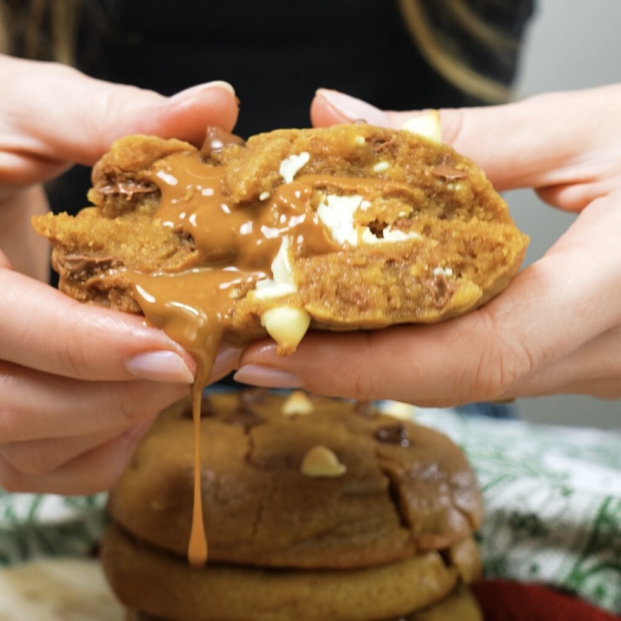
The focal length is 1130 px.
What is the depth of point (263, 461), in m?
0.270
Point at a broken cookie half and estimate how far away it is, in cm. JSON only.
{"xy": [286, 235], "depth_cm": 20.1}
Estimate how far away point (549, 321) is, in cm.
20.8
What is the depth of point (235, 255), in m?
0.204
